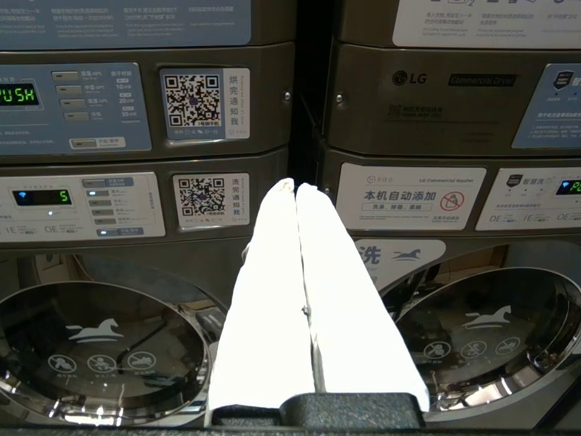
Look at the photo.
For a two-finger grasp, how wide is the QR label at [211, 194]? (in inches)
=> 3.9
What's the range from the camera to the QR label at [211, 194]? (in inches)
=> 21.6
